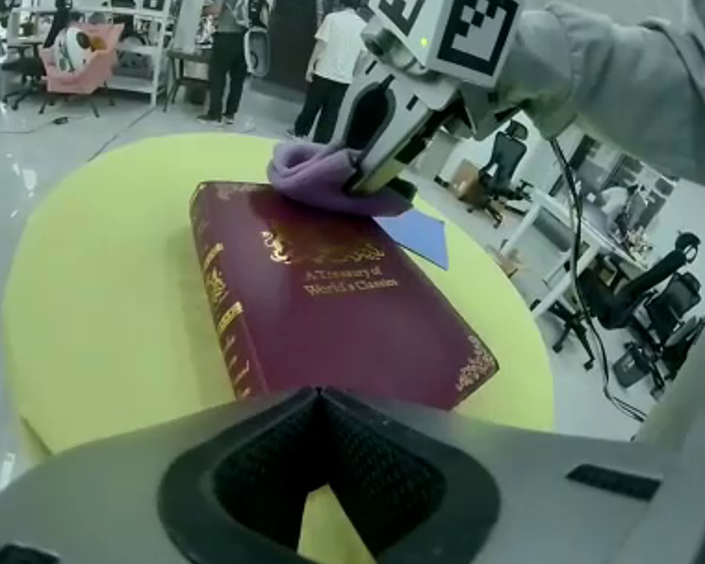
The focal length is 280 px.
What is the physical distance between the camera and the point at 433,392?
0.16m

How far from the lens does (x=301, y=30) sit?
3.65 metres

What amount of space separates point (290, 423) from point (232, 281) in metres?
0.09

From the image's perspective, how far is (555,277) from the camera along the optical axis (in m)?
3.22

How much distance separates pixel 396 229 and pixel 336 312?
0.26 m

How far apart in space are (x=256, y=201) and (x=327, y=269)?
0.09 metres

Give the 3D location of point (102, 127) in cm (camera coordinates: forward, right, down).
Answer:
(172.7, -227.5, -139.8)

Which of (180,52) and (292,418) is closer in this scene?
(292,418)

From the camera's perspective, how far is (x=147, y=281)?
16.9 cm

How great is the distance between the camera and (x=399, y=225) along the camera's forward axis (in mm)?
410

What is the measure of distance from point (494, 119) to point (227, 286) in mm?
255

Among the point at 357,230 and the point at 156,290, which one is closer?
the point at 156,290

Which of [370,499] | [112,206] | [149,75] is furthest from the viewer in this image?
[149,75]

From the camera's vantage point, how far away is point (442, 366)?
170 millimetres

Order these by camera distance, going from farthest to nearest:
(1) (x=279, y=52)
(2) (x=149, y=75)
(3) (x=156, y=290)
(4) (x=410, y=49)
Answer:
(1) (x=279, y=52) → (2) (x=149, y=75) → (3) (x=156, y=290) → (4) (x=410, y=49)

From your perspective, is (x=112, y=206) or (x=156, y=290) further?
(x=112, y=206)

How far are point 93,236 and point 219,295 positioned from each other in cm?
13.9

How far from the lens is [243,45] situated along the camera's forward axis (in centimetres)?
221.5

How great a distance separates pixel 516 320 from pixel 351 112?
1.130 ft

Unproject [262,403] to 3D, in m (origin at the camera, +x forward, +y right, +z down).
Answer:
(0.090, -0.030, 0.042)

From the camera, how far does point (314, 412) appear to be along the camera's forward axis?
0.330 feet

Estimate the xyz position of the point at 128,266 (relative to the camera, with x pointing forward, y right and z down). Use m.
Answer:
(0.169, -0.165, -0.008)

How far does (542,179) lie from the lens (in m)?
4.83
